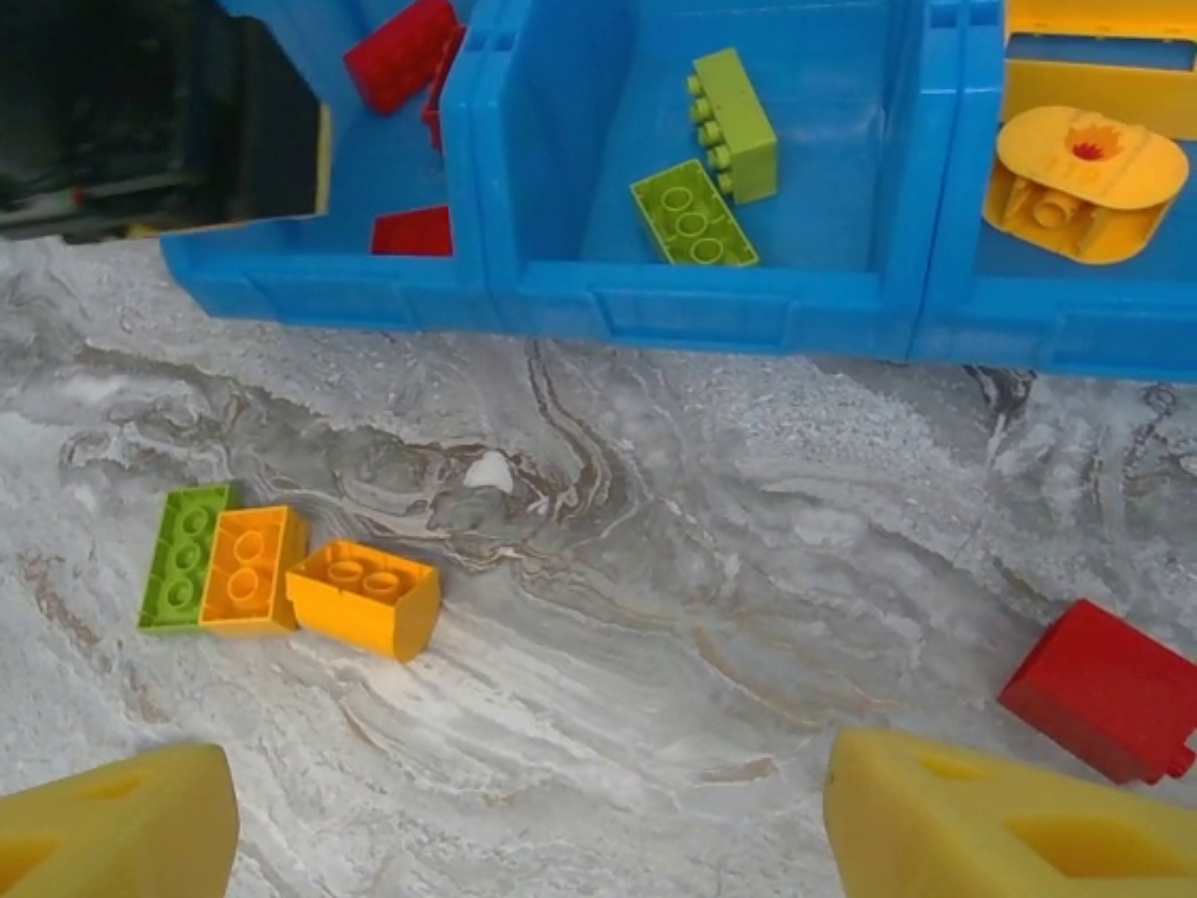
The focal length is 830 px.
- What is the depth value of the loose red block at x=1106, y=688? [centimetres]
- 22.9 centimetres
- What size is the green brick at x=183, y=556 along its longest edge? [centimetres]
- 6.4 centimetres
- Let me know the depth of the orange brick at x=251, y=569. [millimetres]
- 325 millimetres
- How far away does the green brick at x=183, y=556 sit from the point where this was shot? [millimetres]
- 345 millimetres
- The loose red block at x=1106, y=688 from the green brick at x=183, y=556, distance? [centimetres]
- 32.5 centimetres
